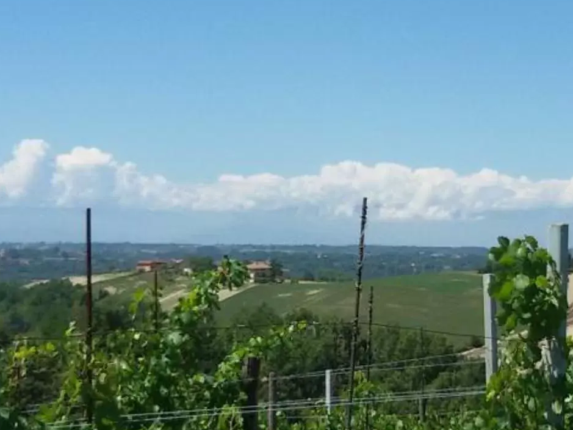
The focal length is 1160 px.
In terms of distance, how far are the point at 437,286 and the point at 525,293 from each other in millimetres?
2783

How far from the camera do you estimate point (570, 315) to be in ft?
14.4

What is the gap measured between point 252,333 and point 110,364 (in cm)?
120

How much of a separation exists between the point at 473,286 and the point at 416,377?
4.46 m

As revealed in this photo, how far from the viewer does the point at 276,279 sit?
6551mm

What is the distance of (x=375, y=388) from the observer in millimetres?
8108

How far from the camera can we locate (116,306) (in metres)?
6.75

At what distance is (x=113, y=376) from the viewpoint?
544 centimetres

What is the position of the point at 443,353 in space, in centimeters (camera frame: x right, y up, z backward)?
(146, -130, -1072)

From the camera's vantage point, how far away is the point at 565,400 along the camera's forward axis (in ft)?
13.8

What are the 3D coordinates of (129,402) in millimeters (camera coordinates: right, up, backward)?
(-765, -916, -5688)

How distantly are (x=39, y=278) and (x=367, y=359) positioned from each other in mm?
1331

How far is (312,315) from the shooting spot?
692cm

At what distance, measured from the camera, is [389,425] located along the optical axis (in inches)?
274

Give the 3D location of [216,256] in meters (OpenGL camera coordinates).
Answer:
(-0.38, -0.23, -6.41)

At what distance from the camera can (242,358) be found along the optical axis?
618 cm
